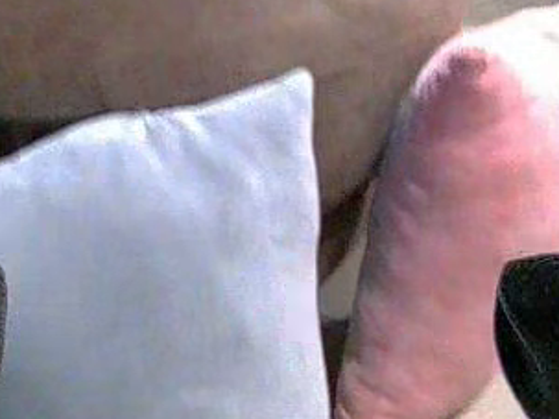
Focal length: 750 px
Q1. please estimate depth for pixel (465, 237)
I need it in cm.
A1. Roughly 58.4 centimetres.

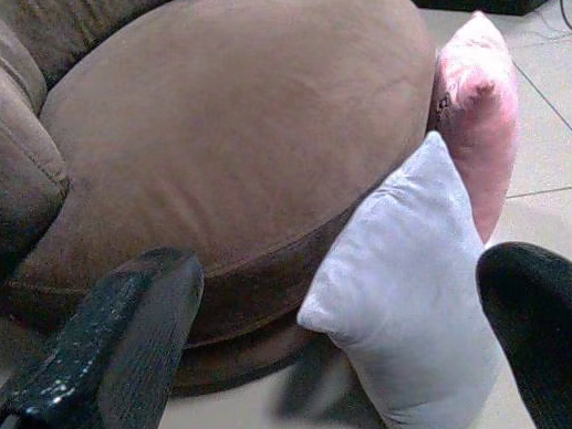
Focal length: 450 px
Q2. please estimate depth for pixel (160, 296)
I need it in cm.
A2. Roughly 8.0 centimetres.

